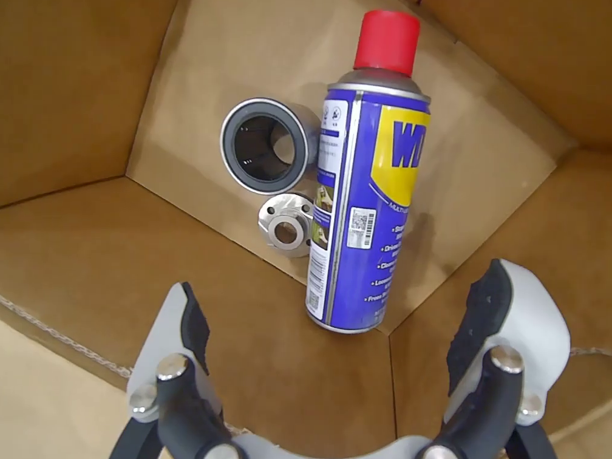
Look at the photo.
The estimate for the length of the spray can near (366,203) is 0.196 metres.
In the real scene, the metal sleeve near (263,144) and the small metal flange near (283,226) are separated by 0.064 metres, point to point.
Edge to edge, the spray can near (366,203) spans 0.061 metres.
